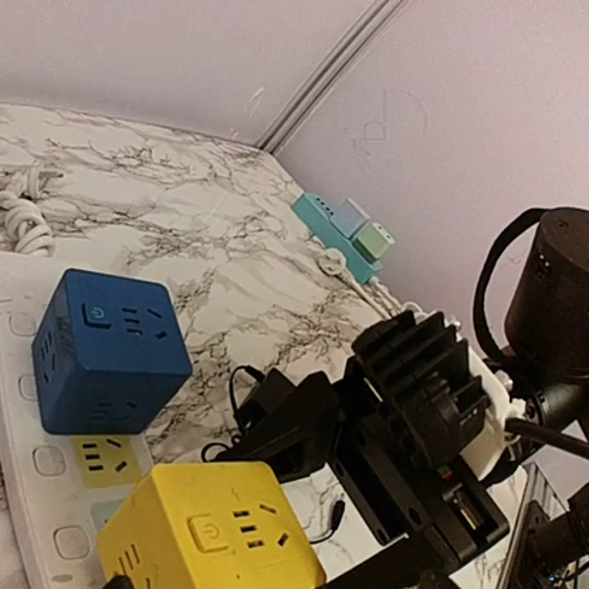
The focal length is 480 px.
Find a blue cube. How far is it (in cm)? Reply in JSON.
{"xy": [109, 351], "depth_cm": 20.1}
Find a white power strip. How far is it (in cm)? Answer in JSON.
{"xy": [64, 486], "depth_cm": 20.7}
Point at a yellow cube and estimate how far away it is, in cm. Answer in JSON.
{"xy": [210, 542], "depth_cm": 14.7}
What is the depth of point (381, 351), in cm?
12.0
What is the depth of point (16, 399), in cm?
21.8
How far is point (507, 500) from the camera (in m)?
0.557
